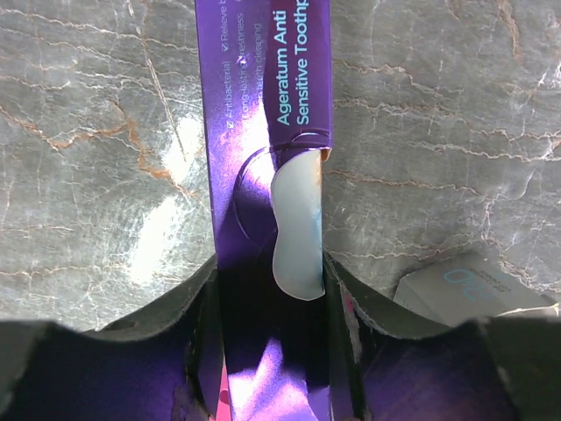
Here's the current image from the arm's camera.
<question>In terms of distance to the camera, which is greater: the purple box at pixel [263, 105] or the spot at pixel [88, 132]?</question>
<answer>In this photo, of the purple box at pixel [263, 105] and the spot at pixel [88, 132], the more distant one is the spot at pixel [88, 132].</answer>
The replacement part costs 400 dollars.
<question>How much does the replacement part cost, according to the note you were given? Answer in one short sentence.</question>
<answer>The replacement part costs 400 dollars.</answer>
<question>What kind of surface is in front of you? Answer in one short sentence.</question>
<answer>It is a grey, marble-look surface with pale and brownish veins.</answer>
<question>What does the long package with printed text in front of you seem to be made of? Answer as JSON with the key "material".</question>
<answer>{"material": "cardboard"}</answer>
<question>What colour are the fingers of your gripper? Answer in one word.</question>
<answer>Black</answer>
